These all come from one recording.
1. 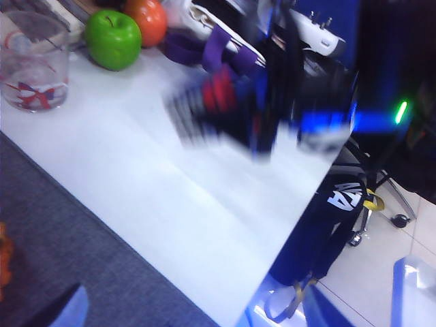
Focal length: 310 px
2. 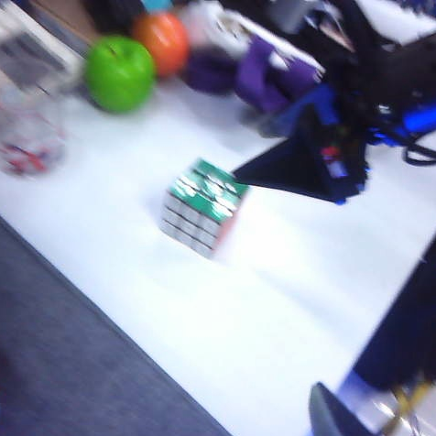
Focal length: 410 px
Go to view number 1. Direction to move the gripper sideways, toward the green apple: left.
